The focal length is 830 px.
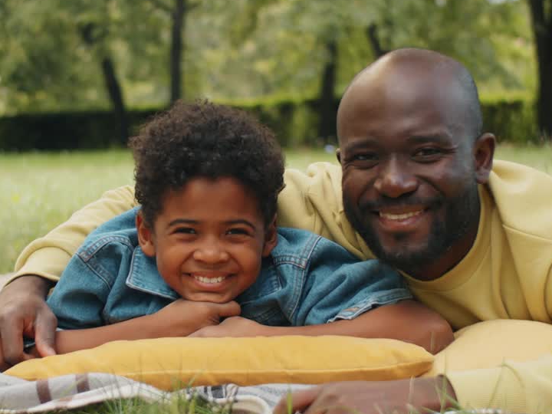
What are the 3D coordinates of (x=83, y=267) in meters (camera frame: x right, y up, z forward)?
(-0.68, -0.21, 2.88)

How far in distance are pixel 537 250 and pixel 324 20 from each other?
1596 cm

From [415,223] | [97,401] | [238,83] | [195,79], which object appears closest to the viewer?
[97,401]

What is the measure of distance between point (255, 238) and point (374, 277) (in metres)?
0.42

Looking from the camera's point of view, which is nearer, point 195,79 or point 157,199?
point 157,199

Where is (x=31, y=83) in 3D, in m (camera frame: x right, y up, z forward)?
(-7.78, 3.95, 26.18)

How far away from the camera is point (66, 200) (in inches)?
297

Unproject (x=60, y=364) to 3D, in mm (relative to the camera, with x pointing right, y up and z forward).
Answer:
(-621, -453, 2346)

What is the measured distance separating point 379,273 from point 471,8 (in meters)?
18.6

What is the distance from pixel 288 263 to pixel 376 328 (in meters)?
0.40

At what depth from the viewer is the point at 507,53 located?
87.5ft

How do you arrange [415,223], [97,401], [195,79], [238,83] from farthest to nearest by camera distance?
[238,83] > [195,79] > [415,223] > [97,401]

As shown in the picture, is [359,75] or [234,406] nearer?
[234,406]

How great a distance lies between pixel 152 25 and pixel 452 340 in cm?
2201

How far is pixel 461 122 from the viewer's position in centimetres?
262

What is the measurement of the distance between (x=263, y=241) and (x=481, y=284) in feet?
2.48

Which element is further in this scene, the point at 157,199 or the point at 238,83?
the point at 238,83

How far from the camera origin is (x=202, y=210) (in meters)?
2.75

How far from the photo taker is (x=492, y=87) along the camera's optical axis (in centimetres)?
2894

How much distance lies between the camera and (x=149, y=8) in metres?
22.0

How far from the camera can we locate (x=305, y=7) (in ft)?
62.0

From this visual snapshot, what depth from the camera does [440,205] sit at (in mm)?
2603

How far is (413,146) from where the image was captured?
8.43ft
